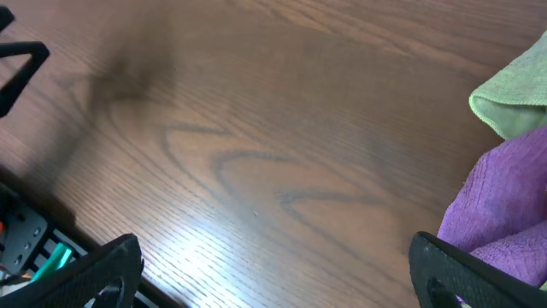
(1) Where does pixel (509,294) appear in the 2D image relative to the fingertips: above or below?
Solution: Pixel (509,294) appears below the fingertips in the 2D image.
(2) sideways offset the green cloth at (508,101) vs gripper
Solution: It comes to 23.0 cm right.
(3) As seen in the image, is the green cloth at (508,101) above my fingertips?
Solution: Yes.
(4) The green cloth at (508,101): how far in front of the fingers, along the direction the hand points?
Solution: That'd be 19.4 cm.
